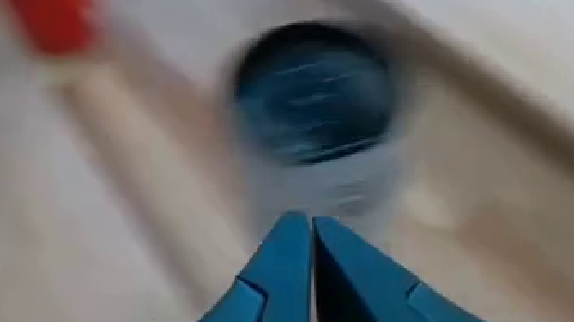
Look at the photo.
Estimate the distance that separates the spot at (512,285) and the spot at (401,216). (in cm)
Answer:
Around 6.6cm
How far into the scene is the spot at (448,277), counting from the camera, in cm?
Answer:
Around 28.1cm
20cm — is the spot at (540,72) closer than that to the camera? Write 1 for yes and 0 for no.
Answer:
0
